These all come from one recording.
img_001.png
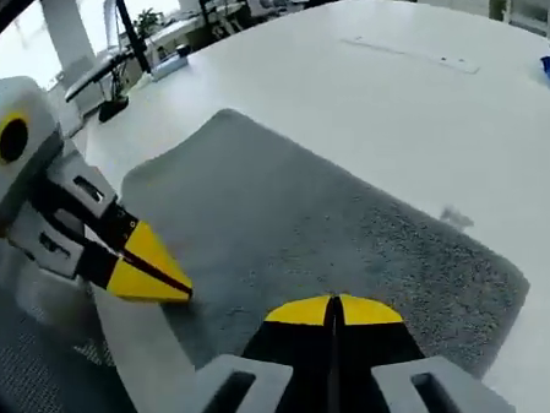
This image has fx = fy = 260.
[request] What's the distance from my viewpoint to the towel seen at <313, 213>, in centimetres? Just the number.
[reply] 19.6
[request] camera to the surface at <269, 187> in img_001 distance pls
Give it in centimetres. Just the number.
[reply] 22.6
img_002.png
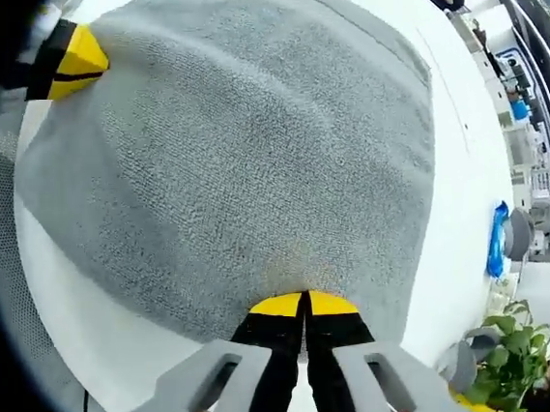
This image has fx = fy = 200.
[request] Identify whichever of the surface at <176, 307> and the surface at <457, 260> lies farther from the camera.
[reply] surface at <457, 260>
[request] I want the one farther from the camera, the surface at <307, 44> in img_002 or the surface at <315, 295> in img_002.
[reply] surface at <307, 44> in img_002
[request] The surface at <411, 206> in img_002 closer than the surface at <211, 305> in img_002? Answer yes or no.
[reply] No.
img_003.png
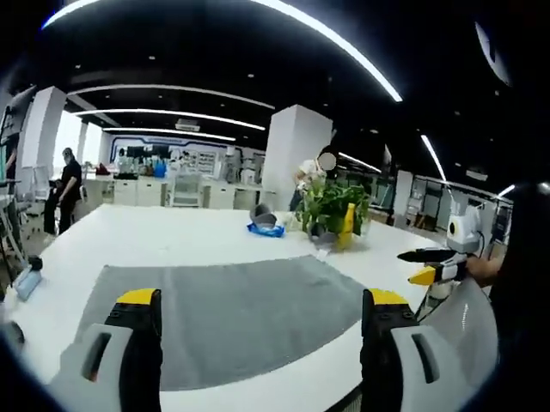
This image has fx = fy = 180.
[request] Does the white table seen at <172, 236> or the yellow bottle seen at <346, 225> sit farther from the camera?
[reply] yellow bottle
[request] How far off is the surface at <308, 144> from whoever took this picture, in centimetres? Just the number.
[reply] 355.3
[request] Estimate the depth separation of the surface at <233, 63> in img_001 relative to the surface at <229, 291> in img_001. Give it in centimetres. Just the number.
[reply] 32.5
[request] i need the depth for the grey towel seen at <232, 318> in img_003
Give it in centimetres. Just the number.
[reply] 30.1
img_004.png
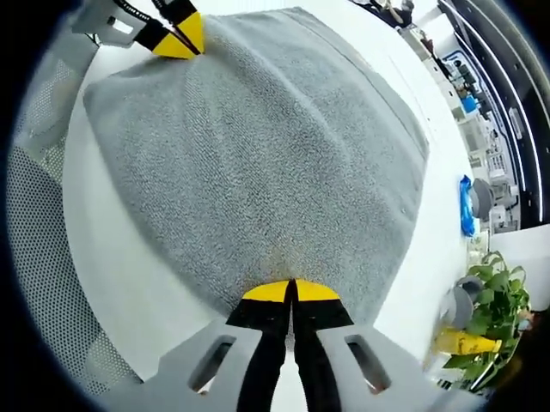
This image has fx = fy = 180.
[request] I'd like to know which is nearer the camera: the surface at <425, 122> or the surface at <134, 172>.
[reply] surface at <134, 172>
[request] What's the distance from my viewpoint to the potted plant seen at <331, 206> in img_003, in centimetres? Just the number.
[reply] 79.5
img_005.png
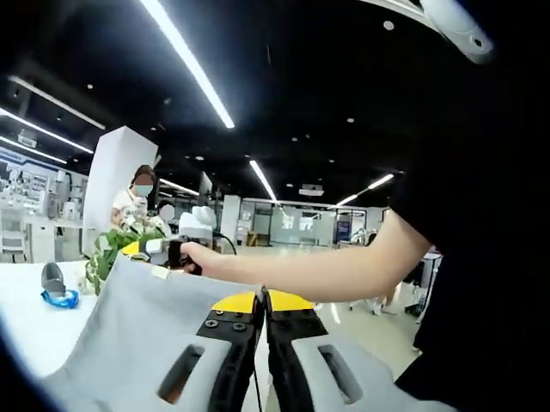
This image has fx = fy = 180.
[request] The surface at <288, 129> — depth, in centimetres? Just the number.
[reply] 296.3
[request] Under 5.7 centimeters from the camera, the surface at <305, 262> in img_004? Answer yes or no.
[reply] No.
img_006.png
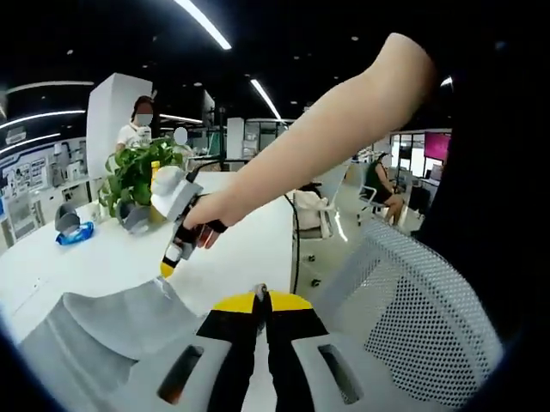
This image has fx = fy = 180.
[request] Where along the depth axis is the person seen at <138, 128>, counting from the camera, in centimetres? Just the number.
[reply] 121.6
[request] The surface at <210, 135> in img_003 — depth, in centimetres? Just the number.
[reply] 550.6
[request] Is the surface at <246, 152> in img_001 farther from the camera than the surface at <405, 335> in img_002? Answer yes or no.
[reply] Yes.
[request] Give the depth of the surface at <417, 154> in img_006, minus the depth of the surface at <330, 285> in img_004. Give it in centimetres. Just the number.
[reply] 321.2
